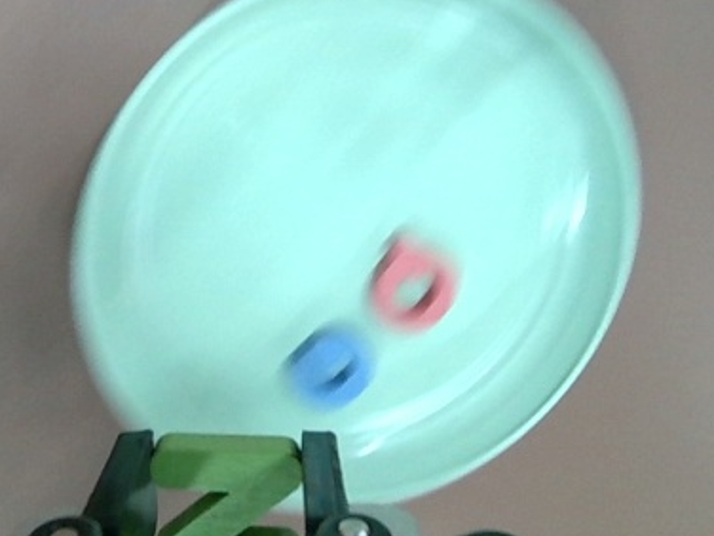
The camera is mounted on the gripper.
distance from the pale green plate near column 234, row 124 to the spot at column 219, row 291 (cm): 6
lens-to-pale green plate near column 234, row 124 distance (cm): 24
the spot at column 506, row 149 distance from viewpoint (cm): 27
